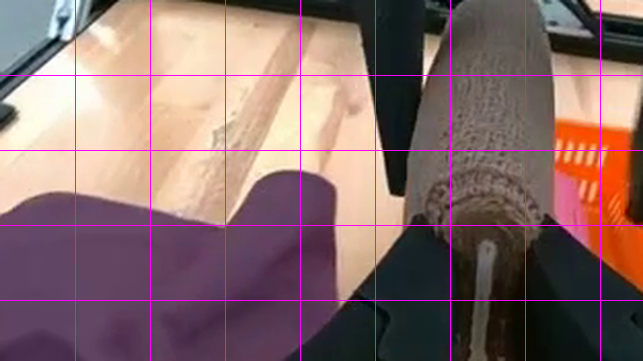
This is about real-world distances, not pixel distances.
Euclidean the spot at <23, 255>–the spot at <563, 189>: 0.28 m
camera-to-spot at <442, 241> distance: 0.09 m
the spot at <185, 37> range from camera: 0.58 m
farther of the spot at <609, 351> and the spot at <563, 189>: The spot at <563, 189>
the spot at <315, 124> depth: 0.48 m
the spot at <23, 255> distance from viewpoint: 0.29 m
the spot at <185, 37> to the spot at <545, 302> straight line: 0.54 m
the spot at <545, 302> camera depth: 0.08 m
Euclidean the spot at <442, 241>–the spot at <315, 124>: 0.39 m
